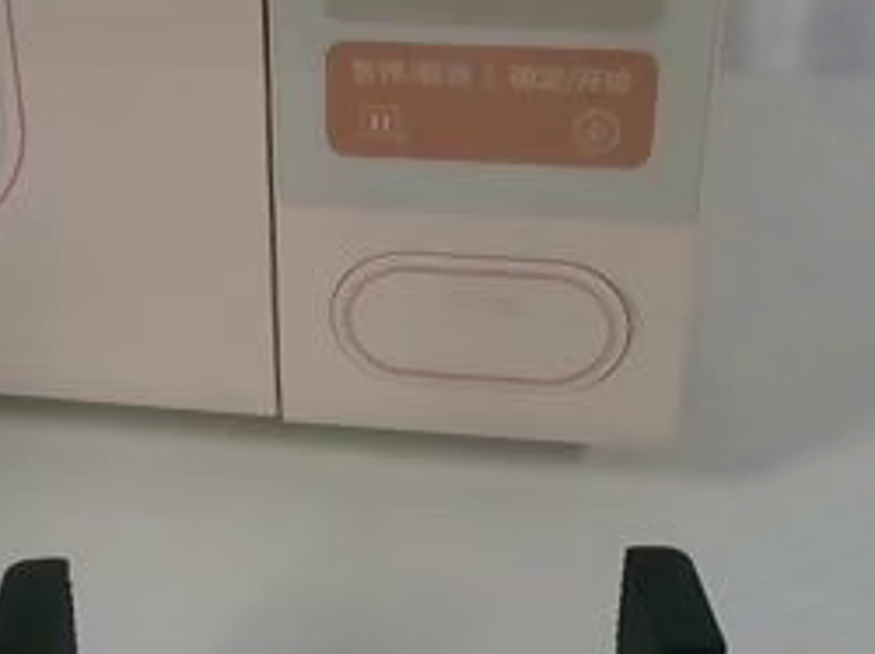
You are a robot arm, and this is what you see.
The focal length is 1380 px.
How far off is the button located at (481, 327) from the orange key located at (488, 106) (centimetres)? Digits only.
5
